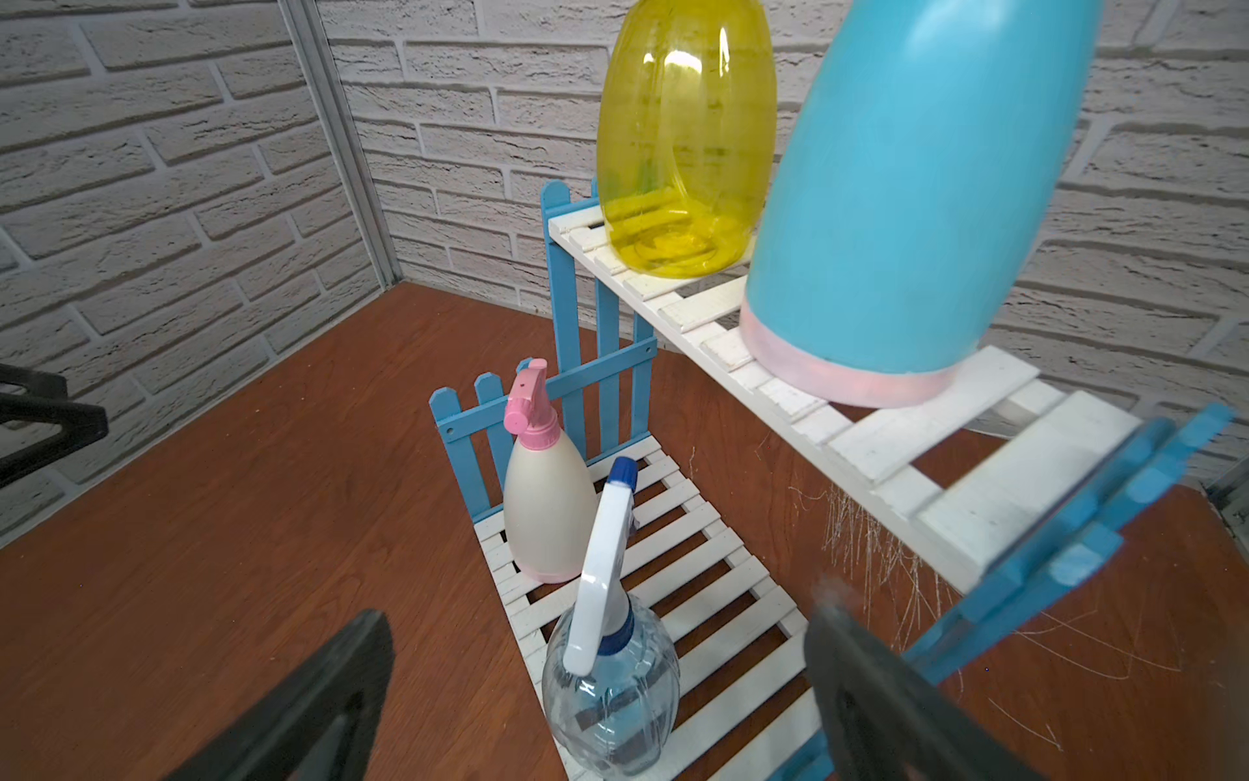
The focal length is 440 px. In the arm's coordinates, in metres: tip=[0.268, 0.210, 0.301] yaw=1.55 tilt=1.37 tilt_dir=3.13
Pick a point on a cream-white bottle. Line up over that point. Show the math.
Cream-white bottle: pixel (548, 486)
Where the gripper would land: below the picture
Offset right in the picture ≈ -0.052 m
Offset up in the picture ≈ 0.179 m
Picture right, in the arm's axes = (cos(yaw), sin(yaw)) = (cos(1.55), sin(1.55)) = (0.021, 1.000)
Picture up, in the arm's axes = (-sin(yaw), cos(yaw)) = (-1.000, 0.021)
Move = offset right × picture right + offset up × picture up = -0.052 × (0.021, 1.000) + 0.179 × (-1.000, 0.021) = (-0.180, -0.048) m
Target = tip + move = (0.268, 0.210) + (-0.180, -0.048) = (0.088, 0.162) m
Distance to move = √((-0.180)² + (-0.048)²) = 0.186 m
Lined up before moving (within 0.02 m)? 0.186 ≥ 0.02, so no
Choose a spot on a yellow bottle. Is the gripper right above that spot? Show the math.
Yellow bottle: pixel (687, 118)
Where the gripper would land: below the picture
Offset right in the picture ≈ 0.037 m
Offset up in the picture ≈ 0.170 m
Picture right, in the arm's axes = (cos(yaw), sin(yaw)) = (cos(1.55), sin(1.55)) = (0.021, 1.000)
Picture up, in the arm's axes = (-sin(yaw), cos(yaw)) = (-1.000, 0.021)
Move = offset right × picture right + offset up × picture up = 0.037 × (0.021, 1.000) + 0.170 × (-1.000, 0.021) = (-0.169, 0.041) m
Target = tip + move = (0.268, 0.210) + (-0.169, 0.041) = (0.099, 0.251) m
Distance to move = √((-0.169)² + 0.041²) = 0.174 m
Lined up (within 0.02 m)? 0.174 ≥ 0.02, so no
